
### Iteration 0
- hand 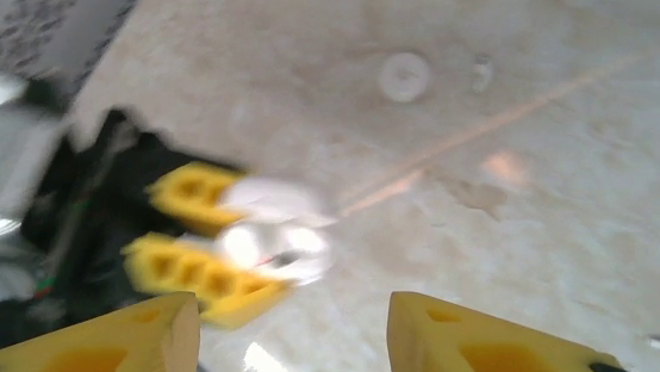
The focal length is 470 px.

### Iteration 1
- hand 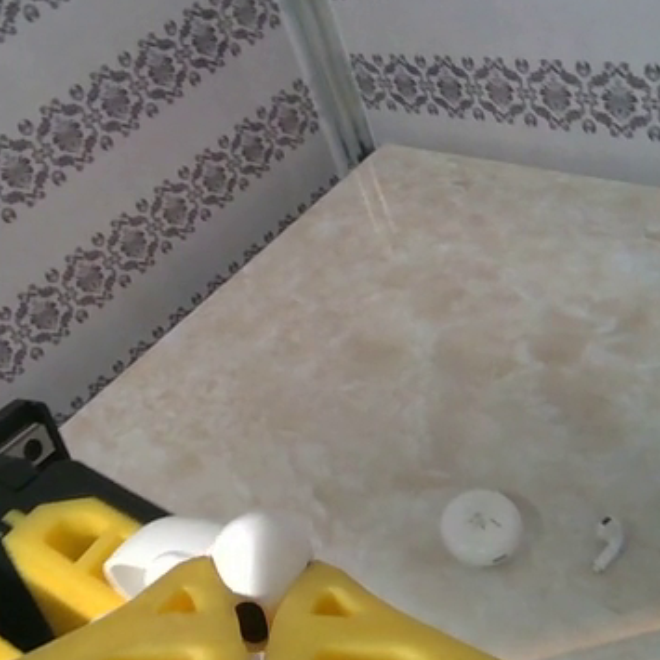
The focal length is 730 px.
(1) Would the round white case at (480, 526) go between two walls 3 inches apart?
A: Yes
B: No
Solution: A
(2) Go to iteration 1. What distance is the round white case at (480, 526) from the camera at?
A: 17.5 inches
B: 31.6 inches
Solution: A
